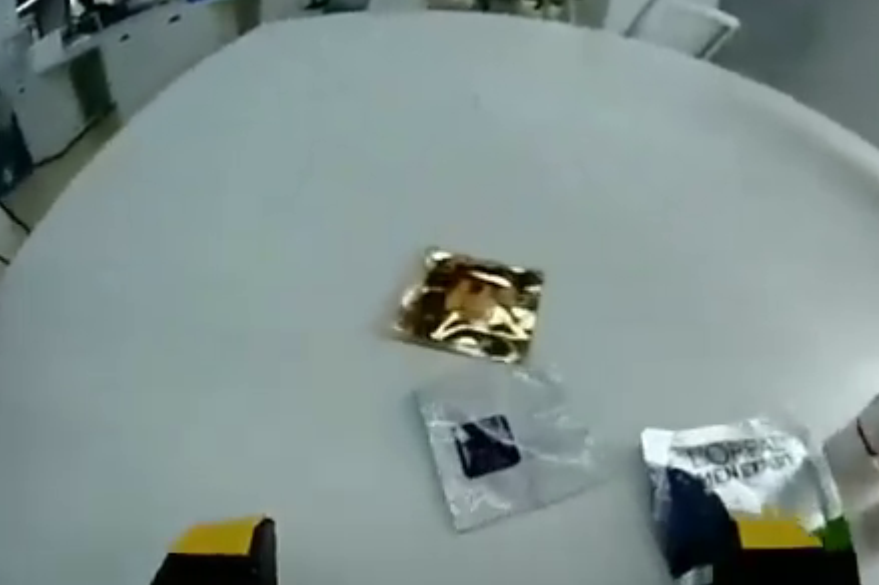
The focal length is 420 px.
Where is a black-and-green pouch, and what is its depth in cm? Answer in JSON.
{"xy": [731, 469], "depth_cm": 16.3}
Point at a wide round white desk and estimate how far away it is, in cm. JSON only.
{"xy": [201, 249], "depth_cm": 21.2}
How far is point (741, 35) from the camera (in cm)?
197.2
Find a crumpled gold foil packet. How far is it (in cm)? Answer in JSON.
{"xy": [477, 305], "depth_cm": 20.4}
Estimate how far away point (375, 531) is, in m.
0.14
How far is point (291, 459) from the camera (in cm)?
14.9
